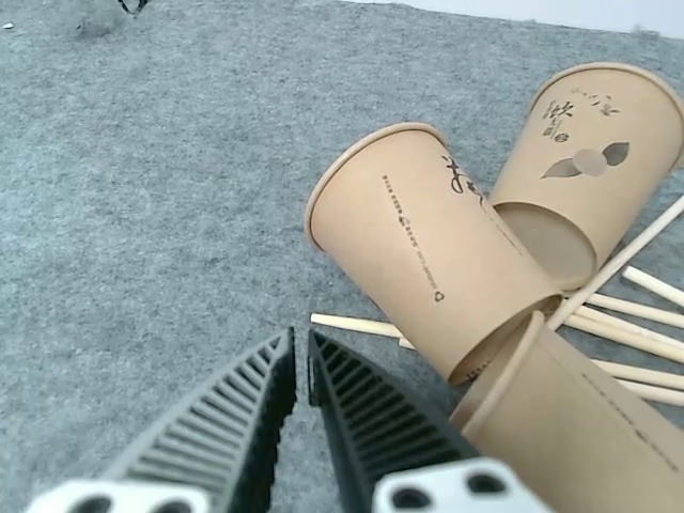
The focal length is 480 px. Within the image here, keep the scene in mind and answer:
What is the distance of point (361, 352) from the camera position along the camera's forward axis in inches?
8.24

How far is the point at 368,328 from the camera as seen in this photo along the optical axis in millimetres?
214

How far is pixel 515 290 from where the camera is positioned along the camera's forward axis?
0.158m

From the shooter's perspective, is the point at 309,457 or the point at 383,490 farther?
the point at 309,457

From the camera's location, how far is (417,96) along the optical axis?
32.4 cm

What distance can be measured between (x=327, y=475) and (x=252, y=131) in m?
0.206

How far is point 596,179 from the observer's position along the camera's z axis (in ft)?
0.634

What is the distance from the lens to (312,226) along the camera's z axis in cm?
20.1

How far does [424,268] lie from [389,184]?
34 millimetres

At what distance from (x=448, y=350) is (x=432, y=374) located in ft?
0.150

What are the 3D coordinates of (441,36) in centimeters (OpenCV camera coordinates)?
(7.8, -16.8, 37.1)

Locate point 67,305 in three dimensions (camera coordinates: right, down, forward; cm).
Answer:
(-12.6, 2.3, 22.5)

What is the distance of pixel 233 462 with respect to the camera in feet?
0.273

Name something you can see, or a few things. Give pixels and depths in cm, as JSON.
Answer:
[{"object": "outer cup", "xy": [428, 257], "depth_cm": 16.8}]

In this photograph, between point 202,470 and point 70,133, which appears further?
point 70,133

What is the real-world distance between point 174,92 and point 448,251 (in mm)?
246

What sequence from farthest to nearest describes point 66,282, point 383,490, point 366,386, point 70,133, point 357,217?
point 70,133 > point 66,282 > point 357,217 > point 366,386 > point 383,490

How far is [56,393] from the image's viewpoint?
7.81 inches
